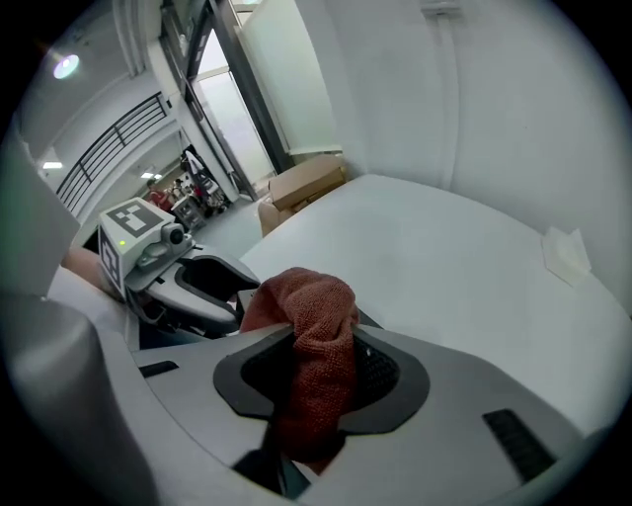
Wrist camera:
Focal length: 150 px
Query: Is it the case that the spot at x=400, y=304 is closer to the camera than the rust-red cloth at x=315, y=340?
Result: no
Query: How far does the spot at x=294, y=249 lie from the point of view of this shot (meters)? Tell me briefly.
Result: Relative to the camera, the spot at x=294, y=249 sits at a depth of 0.340 meters.
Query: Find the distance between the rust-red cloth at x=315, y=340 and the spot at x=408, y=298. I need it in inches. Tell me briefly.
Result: From the rust-red cloth at x=315, y=340 to the spot at x=408, y=298 it is 7.1 inches.
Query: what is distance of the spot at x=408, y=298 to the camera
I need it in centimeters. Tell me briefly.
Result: From the viewpoint of this photo, the spot at x=408, y=298 is 19.9 centimeters away.
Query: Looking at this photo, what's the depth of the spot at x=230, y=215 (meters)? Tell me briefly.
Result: The spot at x=230, y=215 sits 2.800 meters from the camera.
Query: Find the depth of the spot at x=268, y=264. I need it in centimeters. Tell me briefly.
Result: The spot at x=268, y=264 has a depth from the camera of 33.3 centimeters.
